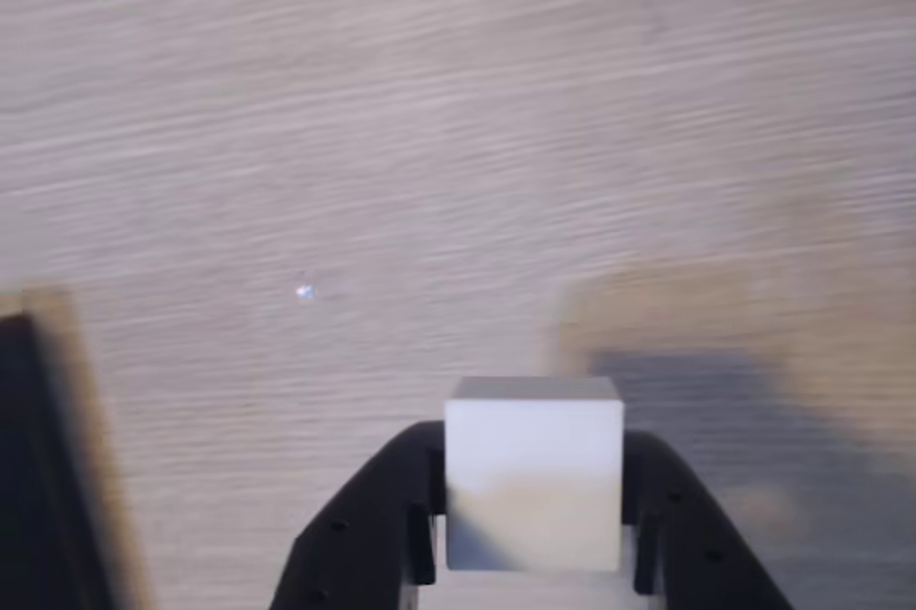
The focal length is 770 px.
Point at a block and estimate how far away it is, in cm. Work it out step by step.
Location: (535, 444)
Edges: (446, 473), (621, 473)
Apparent span = 621 - 446 = 175 px
Physical span ≈ 2.8 cm
Distance = focal length · physical span / apparent span = 770 · 2.8 / 175 = 12.3 cm
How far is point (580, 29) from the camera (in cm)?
19.2
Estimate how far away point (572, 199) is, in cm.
19.4
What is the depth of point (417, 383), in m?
0.206
